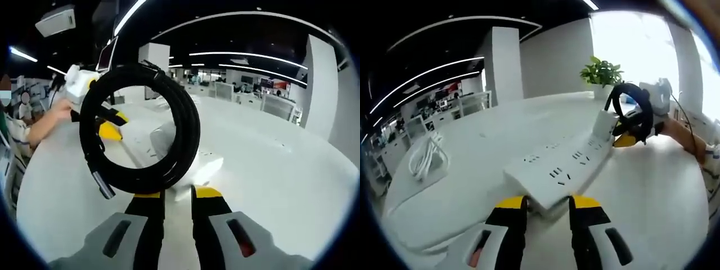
Question: What depth would a depth sensor at the camera report for the spot at pixel (x=216, y=79)? Tell me briefly.
Answer: About 464.3 cm.

Question: At what distance from the camera does the charger at (x=202, y=171) appear? Tell me briefly.
Answer: Roughly 12.4 cm from the viewpoint.

Question: Which of these two is further from the camera: the spot at pixel (x=209, y=100), the spot at pixel (x=169, y=206)? Tell me briefly.
Answer: I think the spot at pixel (x=209, y=100).

Question: From the camera's point of view, is the spot at pixel (x=204, y=63) or the spot at pixel (x=242, y=131) farther away? Tell me briefly.
Answer: It's the spot at pixel (x=204, y=63).

Question: The spot at pixel (x=213, y=179) or the spot at pixel (x=112, y=114), which one's closer? Tell me briefly.
Answer: Pretty sure it's the spot at pixel (x=213, y=179).

Question: Give me the direct distance from the spot at pixel (x=216, y=79) to the charger at (x=202, y=171). Tell me briefly.
Answer: Straight line: 538.4 cm.

Question: Give an estimate of the distance between the spot at pixel (x=112, y=114) and the spot at pixel (x=242, y=131). Tell me briefly.
Answer: Just about 35.1 cm.

